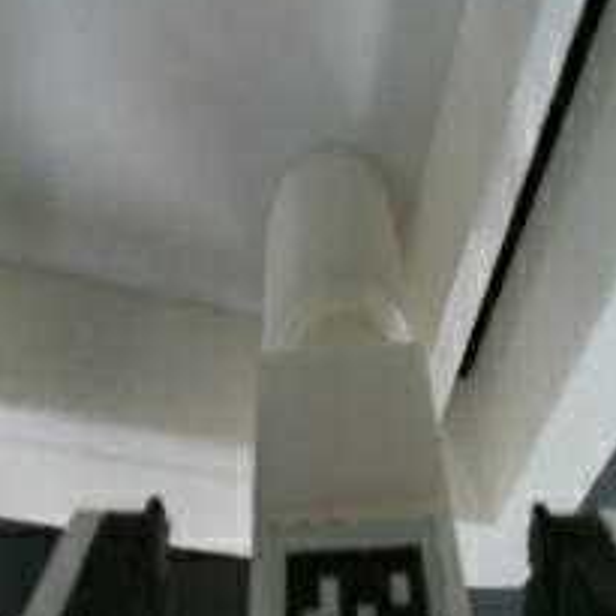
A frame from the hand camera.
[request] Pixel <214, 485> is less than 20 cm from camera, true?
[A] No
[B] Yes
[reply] [B] Yes
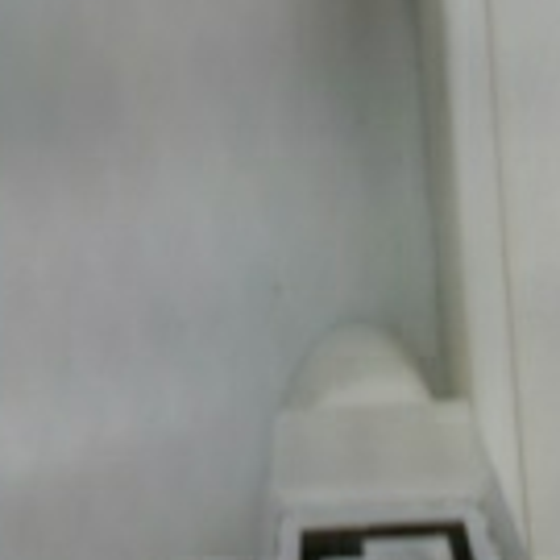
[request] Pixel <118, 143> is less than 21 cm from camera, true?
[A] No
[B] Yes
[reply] [B] Yes
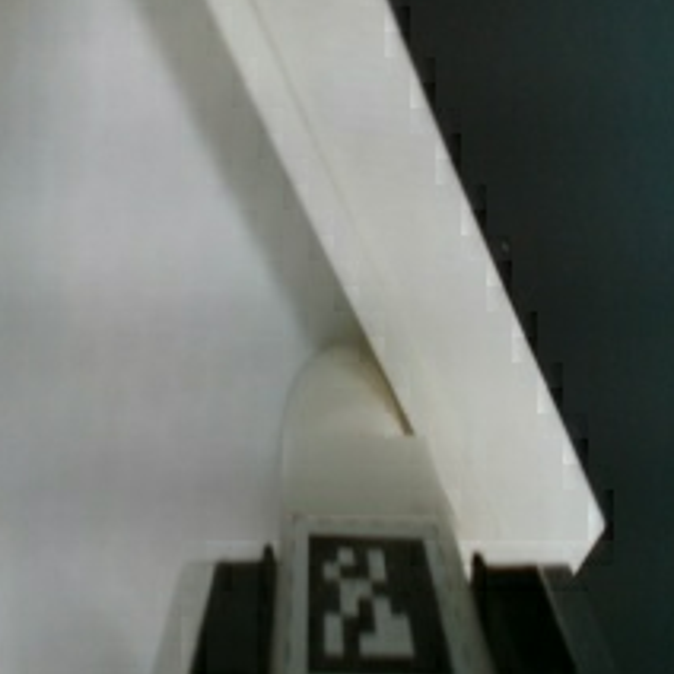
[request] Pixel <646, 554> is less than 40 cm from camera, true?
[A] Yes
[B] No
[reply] [A] Yes
